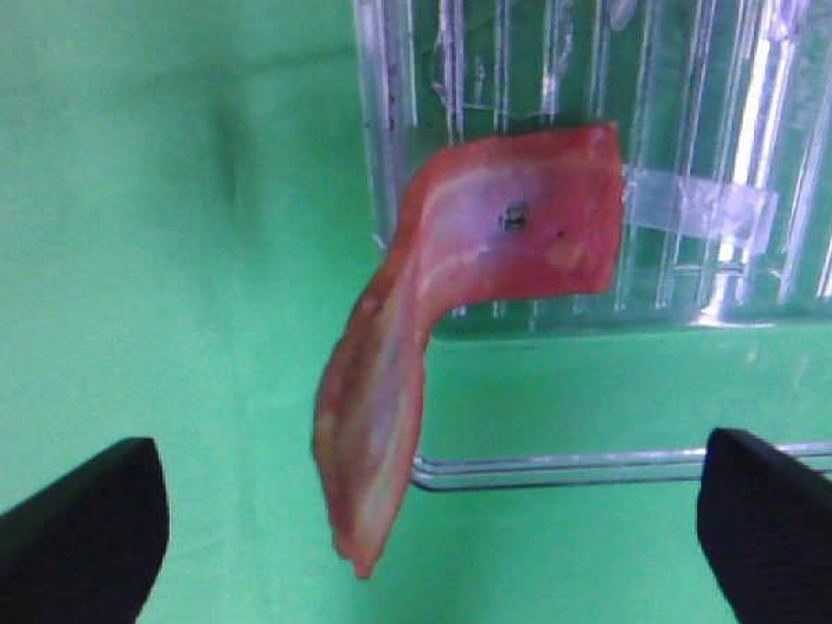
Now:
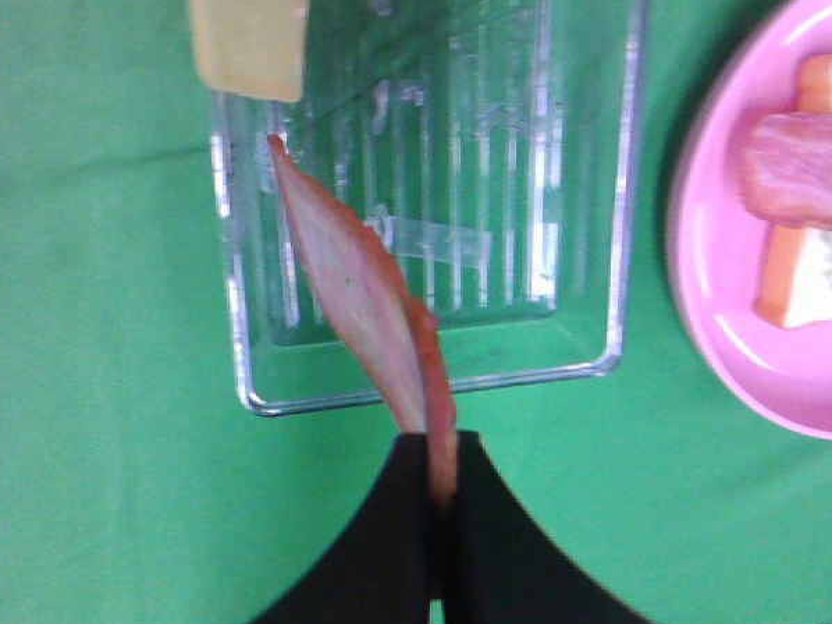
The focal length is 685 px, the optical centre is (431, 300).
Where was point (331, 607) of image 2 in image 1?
on the gripper
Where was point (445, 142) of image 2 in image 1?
[728, 47]
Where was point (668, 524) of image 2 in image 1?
out of view
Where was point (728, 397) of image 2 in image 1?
out of view
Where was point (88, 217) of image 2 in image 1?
[176, 156]
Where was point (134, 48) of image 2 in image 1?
out of view
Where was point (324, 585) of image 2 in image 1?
on the gripper
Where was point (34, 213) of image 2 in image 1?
[101, 148]
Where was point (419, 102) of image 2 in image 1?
out of view
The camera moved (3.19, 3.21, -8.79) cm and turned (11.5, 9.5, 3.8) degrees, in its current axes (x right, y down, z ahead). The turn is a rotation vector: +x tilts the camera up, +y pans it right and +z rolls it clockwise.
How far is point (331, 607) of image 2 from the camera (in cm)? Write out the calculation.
In image 1: it moves with the camera, so can't triangulate
Depth ≈ 6.9 cm
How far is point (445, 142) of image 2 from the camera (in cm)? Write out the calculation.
In image 1: (728, 47)
Lens distortion: small
Corrected for the turn = (728, 47) rotated by (-11.5, -9.5, -3.8) degrees = (578, 190)
Disparity in x = 578 − 445 = 133 px
Pixels from centre = 578 − 431 = 147 px
Depth = (focal length × move right − pixels from centre × move ahead) / disparity = (685 × 3.19 − 147 × (-8.79)) / 133 = (2185.15 − (-1292.13)) / 133 = 3477.28 / 133 = 26.1 cm
